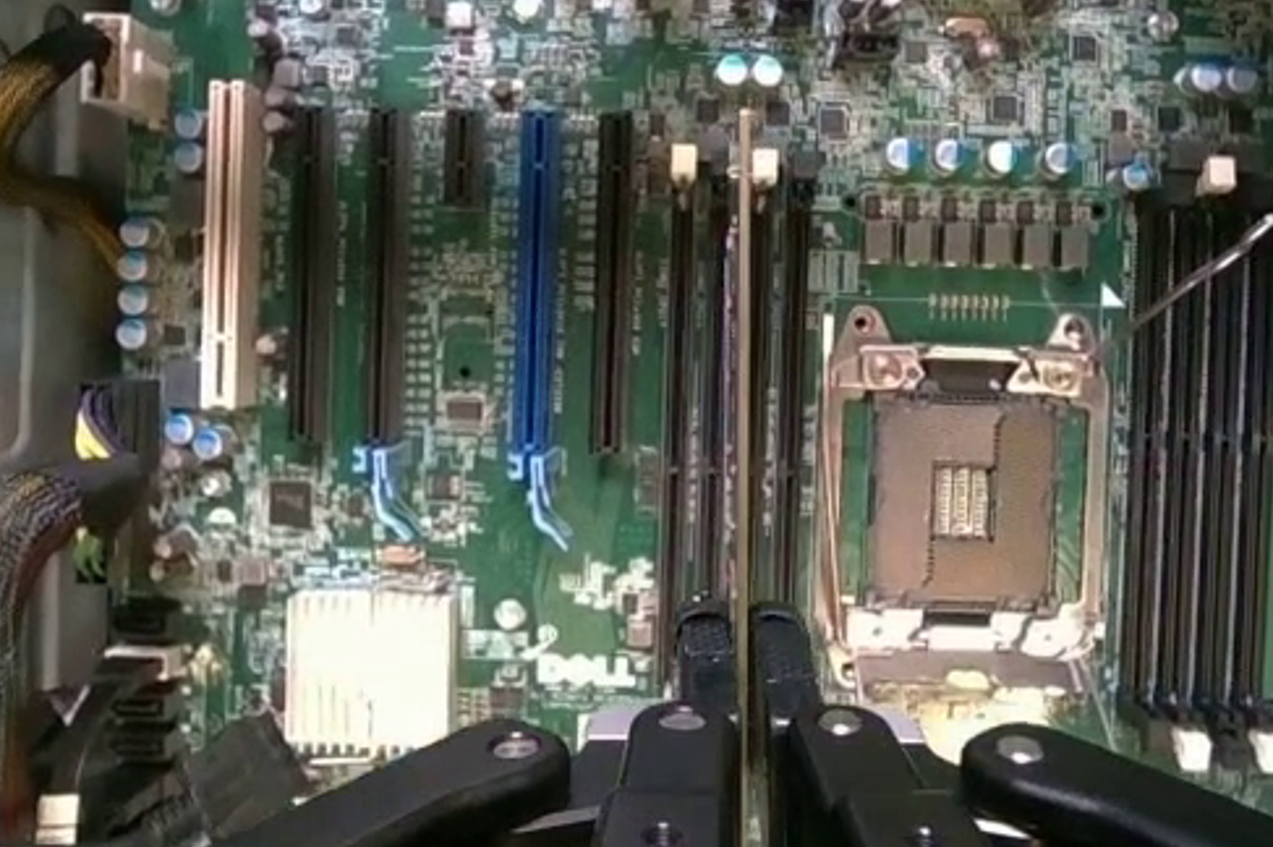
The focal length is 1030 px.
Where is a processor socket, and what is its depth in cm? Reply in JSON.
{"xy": [958, 503], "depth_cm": 27.6}
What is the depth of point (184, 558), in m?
0.28
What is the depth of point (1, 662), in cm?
20.4
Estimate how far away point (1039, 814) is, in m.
0.10
